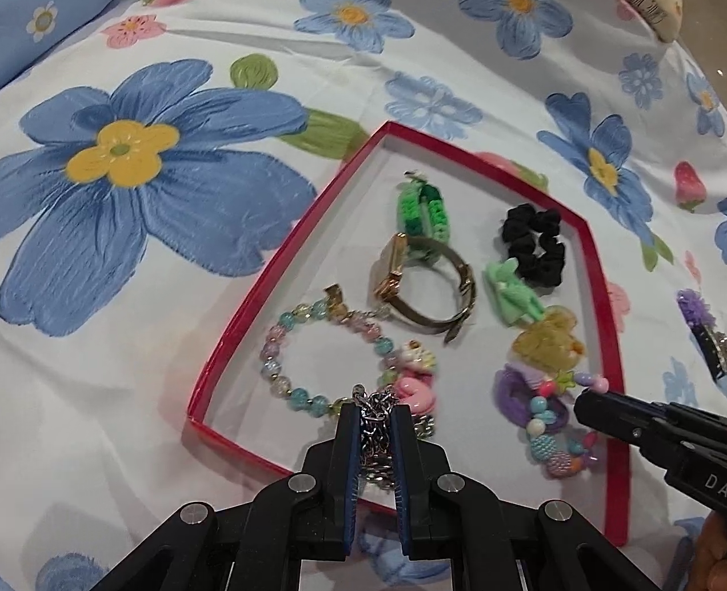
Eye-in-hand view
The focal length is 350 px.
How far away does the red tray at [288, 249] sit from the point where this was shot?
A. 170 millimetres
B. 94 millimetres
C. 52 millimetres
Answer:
A
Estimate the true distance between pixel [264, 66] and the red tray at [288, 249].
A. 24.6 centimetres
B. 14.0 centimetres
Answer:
A
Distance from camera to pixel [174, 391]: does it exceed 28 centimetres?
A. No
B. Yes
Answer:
A
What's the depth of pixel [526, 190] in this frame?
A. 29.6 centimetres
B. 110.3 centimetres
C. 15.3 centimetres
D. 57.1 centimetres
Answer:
A
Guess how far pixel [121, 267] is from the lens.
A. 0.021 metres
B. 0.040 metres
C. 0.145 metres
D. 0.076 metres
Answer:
C
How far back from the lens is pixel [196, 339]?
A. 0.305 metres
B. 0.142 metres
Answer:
B
